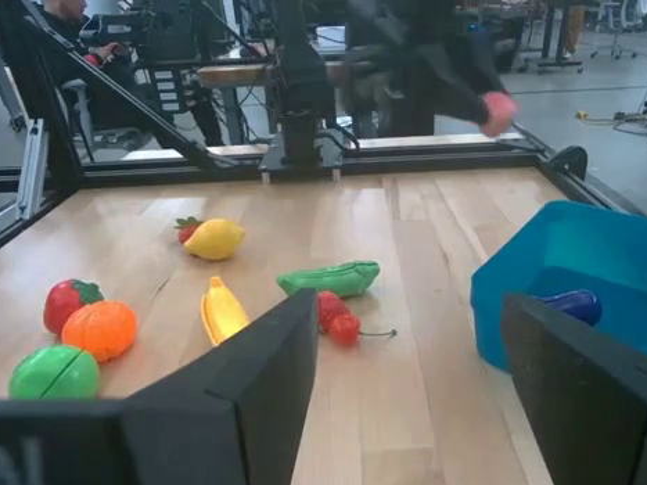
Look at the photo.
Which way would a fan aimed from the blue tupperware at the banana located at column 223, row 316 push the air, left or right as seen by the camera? Left.
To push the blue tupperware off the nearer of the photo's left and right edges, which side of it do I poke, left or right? Left.
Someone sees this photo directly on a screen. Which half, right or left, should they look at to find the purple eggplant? Right.
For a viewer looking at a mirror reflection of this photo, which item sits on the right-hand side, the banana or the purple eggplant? The banana.
